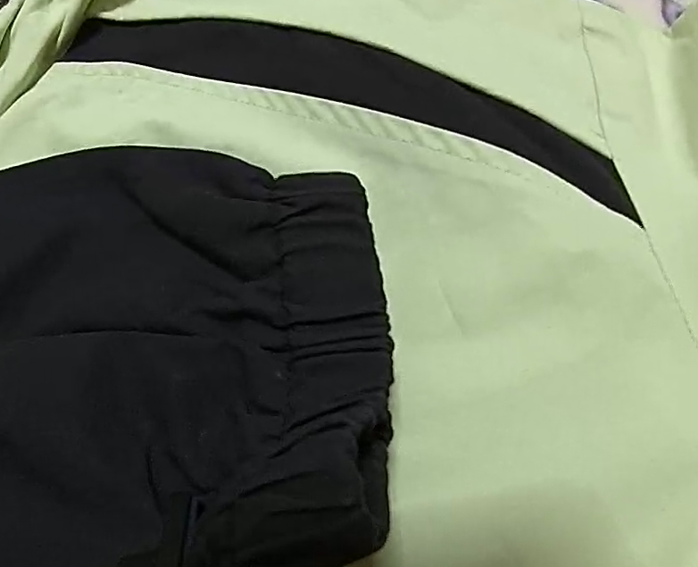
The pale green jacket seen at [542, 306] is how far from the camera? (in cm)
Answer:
13 cm
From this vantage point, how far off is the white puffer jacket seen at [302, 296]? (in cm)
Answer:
I can't find the white puffer jacket in this picture.
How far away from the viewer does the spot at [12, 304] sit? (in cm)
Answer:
13 cm
